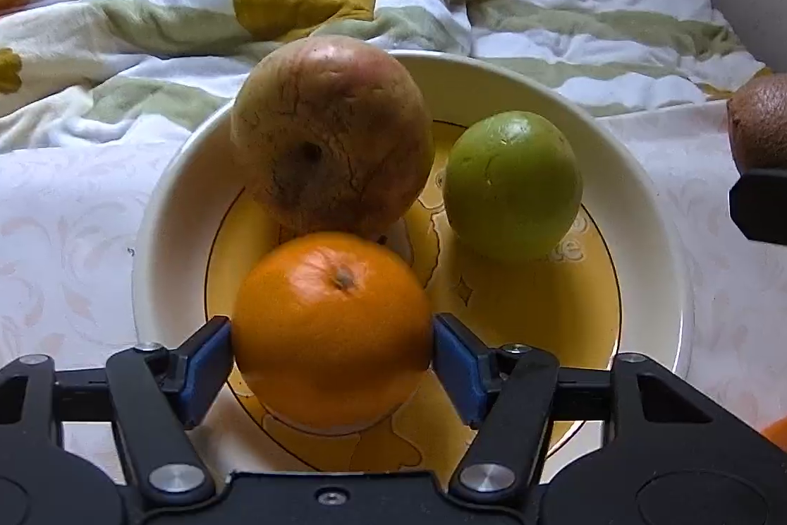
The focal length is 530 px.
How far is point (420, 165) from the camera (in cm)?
16.8
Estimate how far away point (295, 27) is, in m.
0.556
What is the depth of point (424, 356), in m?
0.131
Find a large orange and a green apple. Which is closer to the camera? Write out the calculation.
Large orange: at (333, 336), depth ≈ 12.0 cm
Green apple: at (513, 180), depth ≈ 16.7 cm
Depths: 12.0 < 16.7
Closer to the camera: large orange
